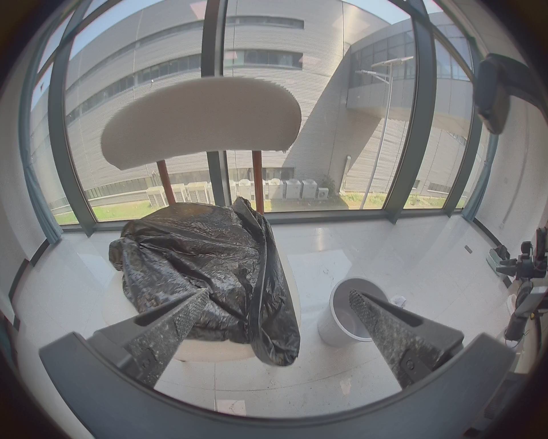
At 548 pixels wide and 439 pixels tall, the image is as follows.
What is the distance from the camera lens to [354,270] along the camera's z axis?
2.625 feet

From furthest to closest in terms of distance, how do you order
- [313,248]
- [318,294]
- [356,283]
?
1. [313,248]
2. [318,294]
3. [356,283]

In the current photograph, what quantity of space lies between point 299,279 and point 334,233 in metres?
0.517

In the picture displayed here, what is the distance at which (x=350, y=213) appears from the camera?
1202 mm

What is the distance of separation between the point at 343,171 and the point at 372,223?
58.4 cm

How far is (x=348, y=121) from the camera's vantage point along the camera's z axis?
0.795 meters

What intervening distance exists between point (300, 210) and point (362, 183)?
0.559 metres

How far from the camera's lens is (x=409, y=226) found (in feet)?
3.823

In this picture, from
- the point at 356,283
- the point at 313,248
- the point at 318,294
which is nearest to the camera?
the point at 356,283

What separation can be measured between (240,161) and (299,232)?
64.2 centimetres

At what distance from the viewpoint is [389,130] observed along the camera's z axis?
83.6 centimetres

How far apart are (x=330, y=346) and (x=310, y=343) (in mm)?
86

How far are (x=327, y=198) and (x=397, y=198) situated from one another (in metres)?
0.666

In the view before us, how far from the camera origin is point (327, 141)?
2.849 ft

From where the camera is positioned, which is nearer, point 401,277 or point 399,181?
point 401,277

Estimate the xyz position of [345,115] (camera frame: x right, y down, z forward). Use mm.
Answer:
(458, -670, 771)

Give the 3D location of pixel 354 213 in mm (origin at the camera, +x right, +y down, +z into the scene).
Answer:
(704, -51, 1204)

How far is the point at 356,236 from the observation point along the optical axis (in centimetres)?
105.3

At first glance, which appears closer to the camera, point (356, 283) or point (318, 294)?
point (356, 283)

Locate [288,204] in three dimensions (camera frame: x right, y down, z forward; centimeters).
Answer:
(11.0, -11.6, 110.6)

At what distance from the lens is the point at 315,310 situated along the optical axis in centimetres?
60.9

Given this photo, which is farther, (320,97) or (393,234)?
(393,234)

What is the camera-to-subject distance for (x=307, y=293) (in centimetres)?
68.6
